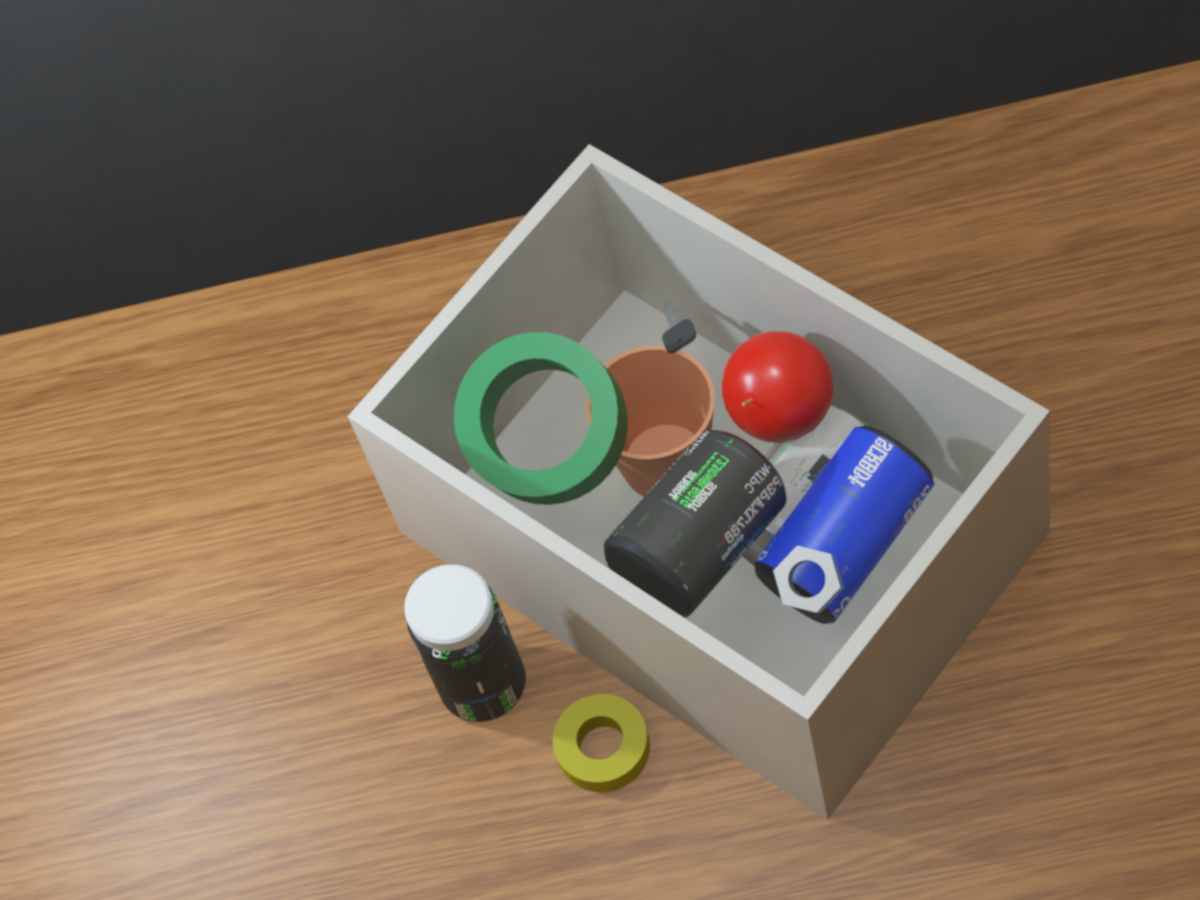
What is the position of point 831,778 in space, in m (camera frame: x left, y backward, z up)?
(-0.150, -1.796, -0.213)

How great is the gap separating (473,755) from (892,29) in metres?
0.773

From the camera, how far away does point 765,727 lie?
1.764 meters

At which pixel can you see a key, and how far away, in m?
(677,331), 1.928 m

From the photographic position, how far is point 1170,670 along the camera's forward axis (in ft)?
6.082

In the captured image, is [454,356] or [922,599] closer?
[922,599]

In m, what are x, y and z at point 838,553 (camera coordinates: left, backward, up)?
(-0.155, -1.806, -0.067)

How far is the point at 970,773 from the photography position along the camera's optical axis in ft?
6.034

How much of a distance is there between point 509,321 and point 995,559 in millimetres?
376

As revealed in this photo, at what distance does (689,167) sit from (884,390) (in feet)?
1.956

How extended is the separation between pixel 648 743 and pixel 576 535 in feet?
0.565

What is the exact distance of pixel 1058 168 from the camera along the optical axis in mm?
2057

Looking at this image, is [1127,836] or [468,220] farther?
[468,220]

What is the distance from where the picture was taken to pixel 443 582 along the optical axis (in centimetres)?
181.5

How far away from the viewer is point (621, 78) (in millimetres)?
2307

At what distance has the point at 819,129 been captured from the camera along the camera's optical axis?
241.8 centimetres

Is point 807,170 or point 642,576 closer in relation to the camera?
point 642,576

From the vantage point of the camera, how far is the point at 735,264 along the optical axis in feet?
6.188
